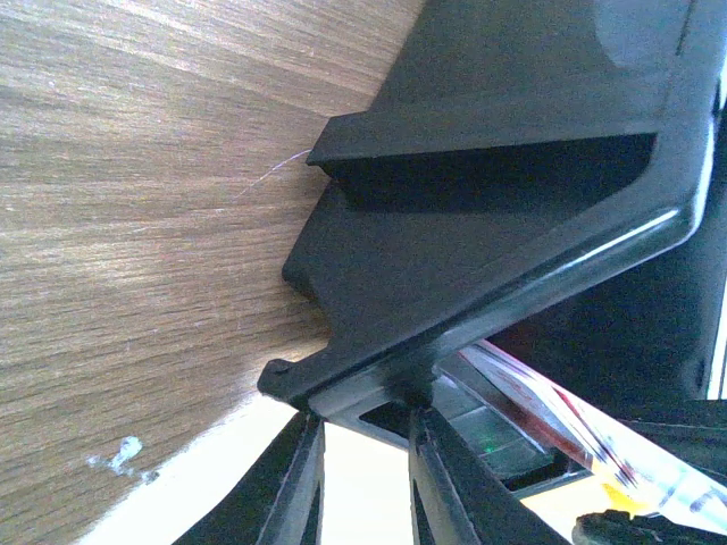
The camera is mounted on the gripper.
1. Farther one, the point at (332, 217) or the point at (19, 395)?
the point at (332, 217)
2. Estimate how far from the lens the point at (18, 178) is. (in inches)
2.6 in
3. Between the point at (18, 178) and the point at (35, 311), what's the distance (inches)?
0.8 in
